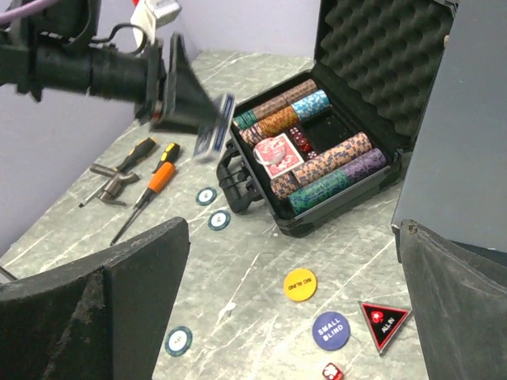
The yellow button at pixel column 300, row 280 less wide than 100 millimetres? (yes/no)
yes
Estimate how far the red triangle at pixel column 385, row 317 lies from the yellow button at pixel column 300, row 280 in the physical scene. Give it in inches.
5.0 inches or so.
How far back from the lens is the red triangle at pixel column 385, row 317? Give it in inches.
About 17.7 inches.
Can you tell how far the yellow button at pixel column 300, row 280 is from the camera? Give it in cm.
51.2 centimetres or so.
